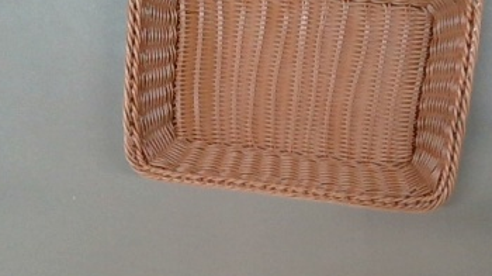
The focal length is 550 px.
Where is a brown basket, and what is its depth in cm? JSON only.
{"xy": [294, 72], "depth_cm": 60.1}
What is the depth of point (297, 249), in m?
0.64
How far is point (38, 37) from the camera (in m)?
0.61
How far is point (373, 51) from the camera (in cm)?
59.0
